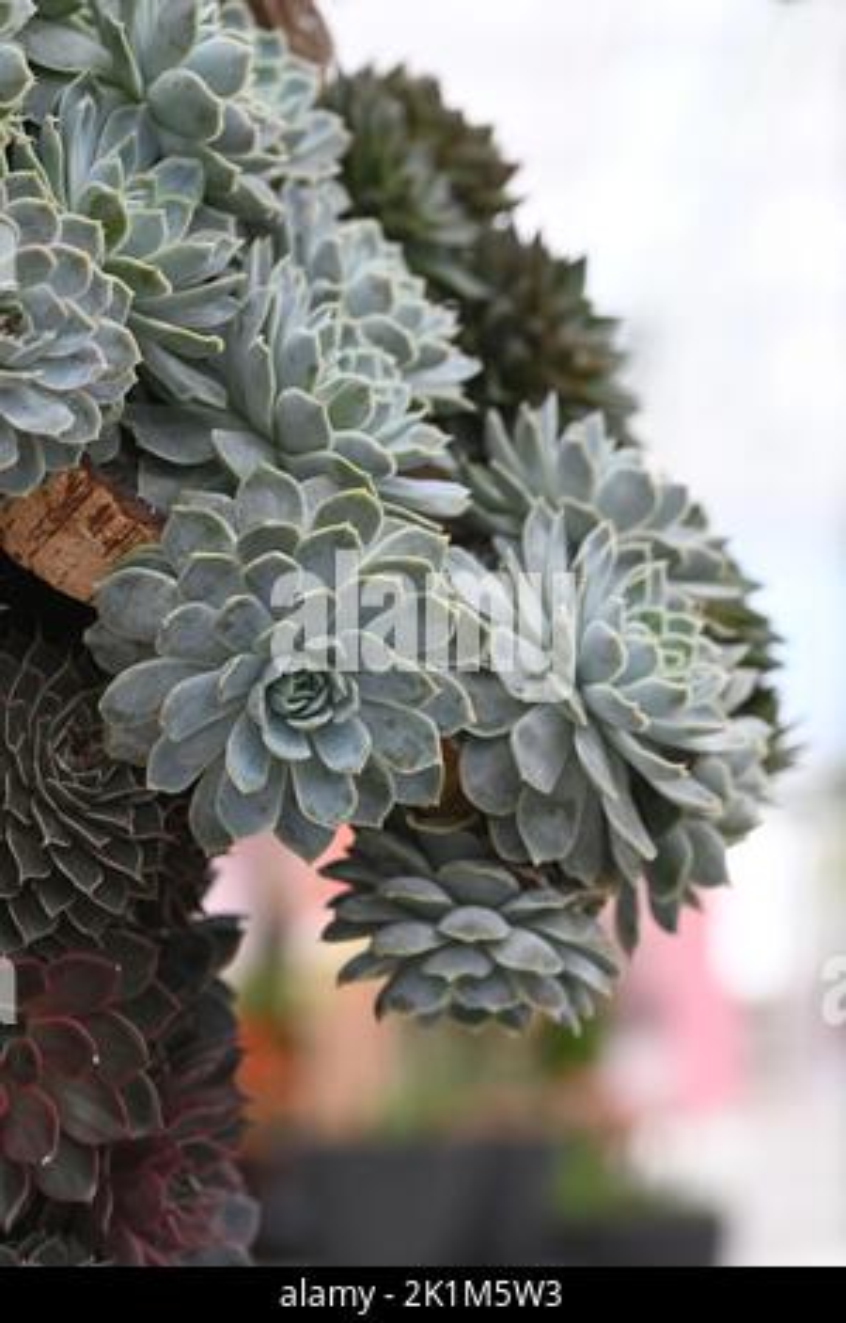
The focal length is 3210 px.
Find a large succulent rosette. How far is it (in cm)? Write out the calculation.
Location: (283, 661)
Edges: (201, 495), (356, 822)
Size in the image = √((356 − 201)² + (822 − 495)²) = 362 px
Real size ≈ 12.5 cm
Depth = focal length × real size ÷ size in the image = 3210 × 12.5 ÷ 362 = 110.8 cm
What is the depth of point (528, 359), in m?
1.28
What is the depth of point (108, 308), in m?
1.12
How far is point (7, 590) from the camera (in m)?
1.18
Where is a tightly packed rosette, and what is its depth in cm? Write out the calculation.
Location: (599, 706)
Edges: (542, 506), (641, 875)
Size in the image = √((641 − 542)² + (875 − 506)²) = 382 px
Real size ≈ 13.9 cm
Depth = focal length × real size ÷ size in the image = 3210 × 13.9 ÷ 382 = 116.8 cm
